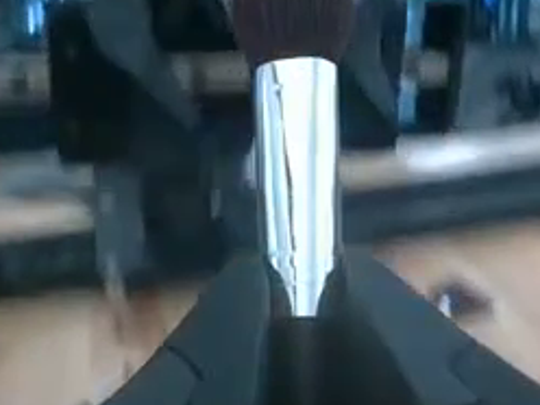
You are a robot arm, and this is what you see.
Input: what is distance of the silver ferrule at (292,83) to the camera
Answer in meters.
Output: about 0.106 m
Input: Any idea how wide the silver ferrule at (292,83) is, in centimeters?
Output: about 1.2 cm
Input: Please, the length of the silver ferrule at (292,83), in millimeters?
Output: about 38 mm
